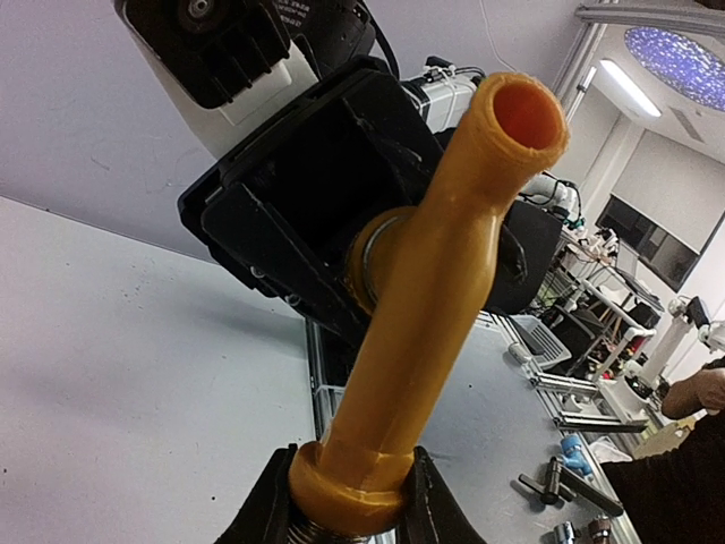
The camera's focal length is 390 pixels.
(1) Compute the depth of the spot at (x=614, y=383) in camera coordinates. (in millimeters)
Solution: I'd say 808 millimeters.
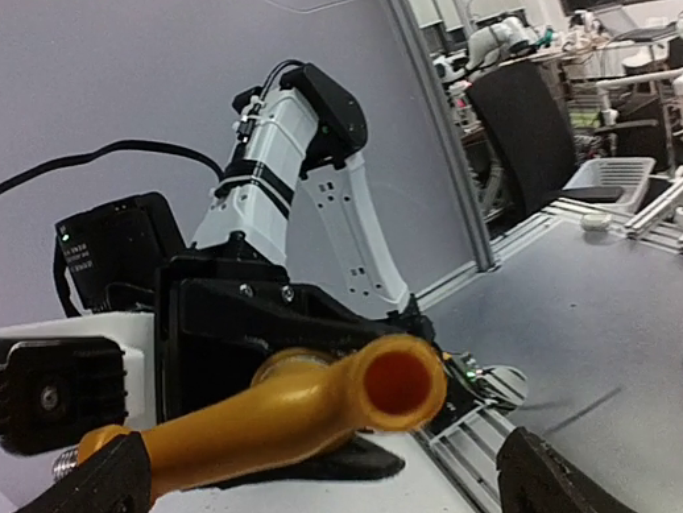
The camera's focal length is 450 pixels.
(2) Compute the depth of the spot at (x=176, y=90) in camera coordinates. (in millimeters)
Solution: I'd say 579 millimeters.
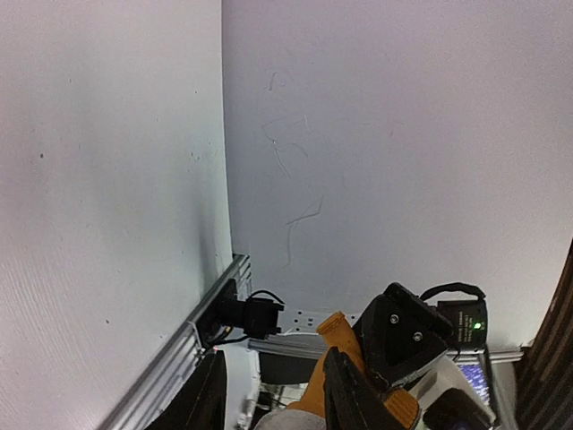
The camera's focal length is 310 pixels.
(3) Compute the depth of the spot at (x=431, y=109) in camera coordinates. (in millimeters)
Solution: I'd say 598 millimeters.
